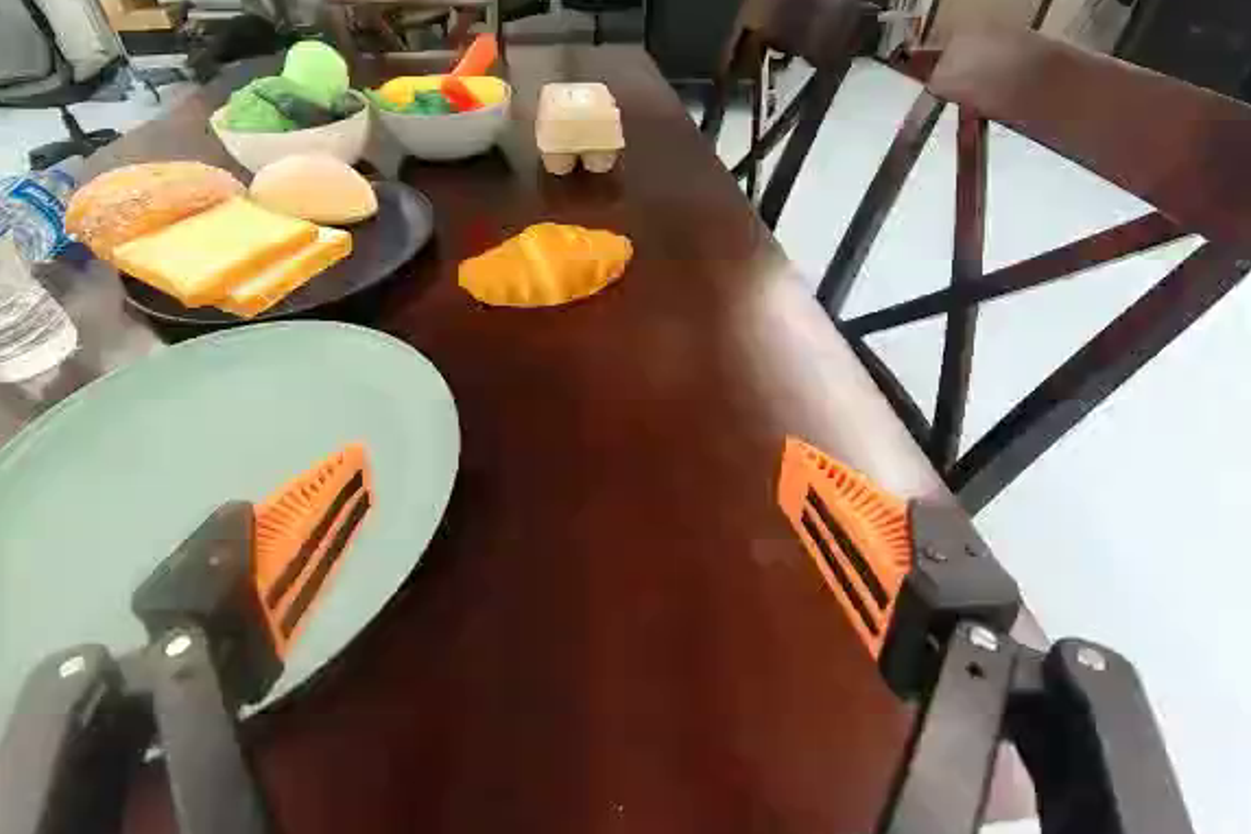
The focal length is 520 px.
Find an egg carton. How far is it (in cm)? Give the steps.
Position in the image: (577, 129)
Edge pixels: (535, 130), (620, 125)
Apparent size = sqrt((620 - 535)^2 + (130 - 125)^2) = 85 px
Actual size ≈ 9.1 cm
Distance = focal length * actual size / apparent size = 520 * 9.1 / 85 = 55.7 cm
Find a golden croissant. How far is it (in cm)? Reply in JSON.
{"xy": [544, 265], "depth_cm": 38.4}
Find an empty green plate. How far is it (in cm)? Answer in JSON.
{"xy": [186, 483], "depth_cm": 27.6}
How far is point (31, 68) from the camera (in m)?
1.97
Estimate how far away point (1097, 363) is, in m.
0.40
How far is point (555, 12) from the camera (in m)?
3.15
